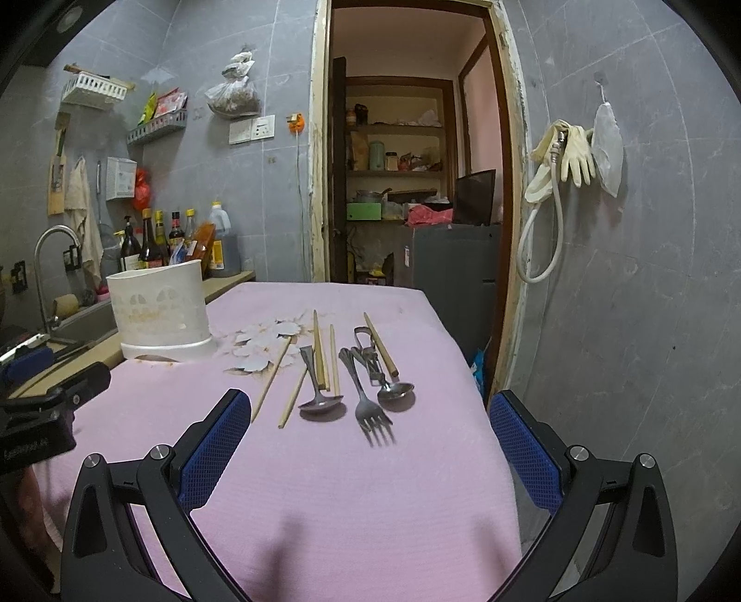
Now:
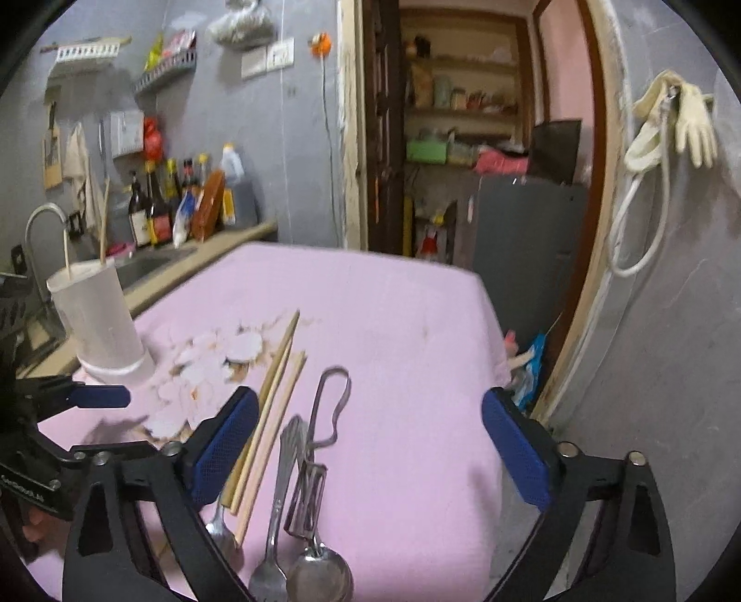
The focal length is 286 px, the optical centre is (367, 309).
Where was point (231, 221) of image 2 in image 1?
[220, 268]
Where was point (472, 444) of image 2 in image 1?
[445, 344]
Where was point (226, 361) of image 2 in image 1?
[279, 335]
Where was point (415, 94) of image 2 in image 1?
[353, 160]
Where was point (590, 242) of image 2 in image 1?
[507, 264]
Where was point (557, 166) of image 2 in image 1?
[476, 212]
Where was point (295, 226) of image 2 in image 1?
[272, 273]
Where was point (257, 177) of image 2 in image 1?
[240, 232]
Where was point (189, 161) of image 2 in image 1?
[176, 214]
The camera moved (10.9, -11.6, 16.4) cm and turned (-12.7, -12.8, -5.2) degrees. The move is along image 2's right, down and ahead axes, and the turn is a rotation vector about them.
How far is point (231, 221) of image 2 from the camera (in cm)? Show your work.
In image 1: (220, 268)
Lens distortion: too large to triangulate
Estimated depth ~ 69.2 cm
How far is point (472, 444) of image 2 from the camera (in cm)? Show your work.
In image 1: (445, 344)
Lens distortion: too large to triangulate
Estimated depth ~ 17.7 cm
